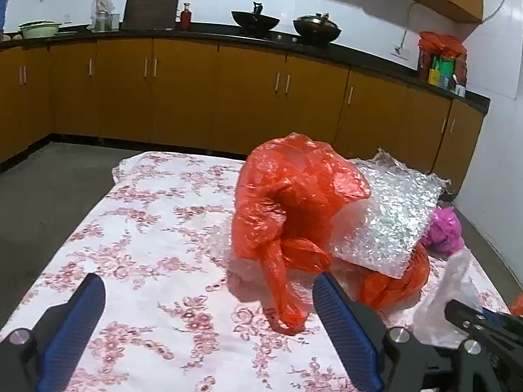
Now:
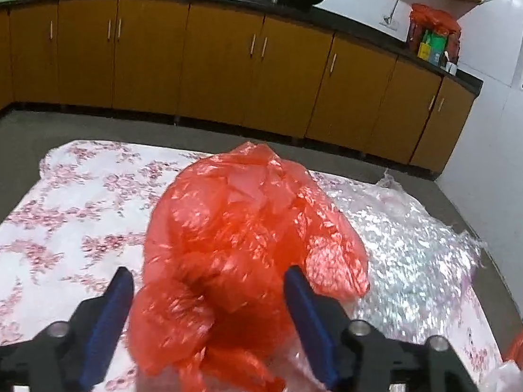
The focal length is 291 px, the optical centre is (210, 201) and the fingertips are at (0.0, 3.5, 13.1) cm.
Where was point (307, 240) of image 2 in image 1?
[333, 178]
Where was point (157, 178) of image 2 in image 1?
[220, 175]
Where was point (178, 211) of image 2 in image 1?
[259, 164]
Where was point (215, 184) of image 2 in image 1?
[277, 154]
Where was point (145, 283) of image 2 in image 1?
[239, 205]
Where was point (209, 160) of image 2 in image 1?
[272, 141]
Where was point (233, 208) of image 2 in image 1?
[288, 168]
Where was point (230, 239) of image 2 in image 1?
[291, 176]
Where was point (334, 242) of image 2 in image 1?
[349, 179]
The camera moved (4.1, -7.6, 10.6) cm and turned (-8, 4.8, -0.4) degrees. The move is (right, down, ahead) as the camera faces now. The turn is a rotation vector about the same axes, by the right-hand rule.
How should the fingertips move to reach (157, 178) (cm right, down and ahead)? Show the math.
In image 1: (220, 175)
Lens distortion: small
Corrected for the turn = (220, 175) rotated by (8, -4.8, 0.4) degrees = (196, 133)
Shift in y = 133 - 178 = -45 px
Pixels from centre = 133 - 201 = -68 px
Depth = (focal length * move down - pixels from centre * move ahead) / shift = (291 * (-7.6) - (-68) * 10.6) / (-45) = (-2211.6 - (-720.8)) / (-45) = -1490.8 / (-45) = 33.1 cm
Right of the camera = (x - centre x) * depth / focal length = (157 - 210) * 33.1 / 291 = -6.0 cm
Down from the camera = (y - centre y) * depth / focal length = (178 - 201) * 33.1 / 291 = -2.6 cm
Offset = (right, down, depth) - fingertips = (-6.0, -2.6, 33.1) - (0.0, 3.5, 13.1) = (-6.0, -6.1, 20.0) cm
If I closed now, would that point be between the fingertips? no
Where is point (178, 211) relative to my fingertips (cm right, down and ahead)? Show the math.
In image 1: (259, 164)
Lens distortion: small
Corrected for the turn = (259, 164) rotated by (8, -4.8, 0.4) degrees = (236, 123)
Shift in y = 123 - 211 = -88 px
Pixels from centre = 123 - 201 = -78 px
Depth = (focal length * move down - pixels from centre * move ahead) / shift = (291 * (-7.6) - (-78) * 10.6) / (-88) = (-2211.6 - (-826.8)) / (-88) = -1384.8 / (-88) = 15.7 cm
Right of the camera = (x - centre x) * depth / focal length = (178 - 210) * 15.7 / 291 = -1.7 cm
Down from the camera = (y - centre y) * depth / focal length = (211 - 201) * 15.7 / 291 = 0.5 cm
Offset = (right, down, depth) - fingertips = (-1.7, 0.5, 15.7) - (0.0, 3.5, 13.1) = (-1.7, -3.0, 2.6) cm
If I closed now, would that point be between the fingertips? no
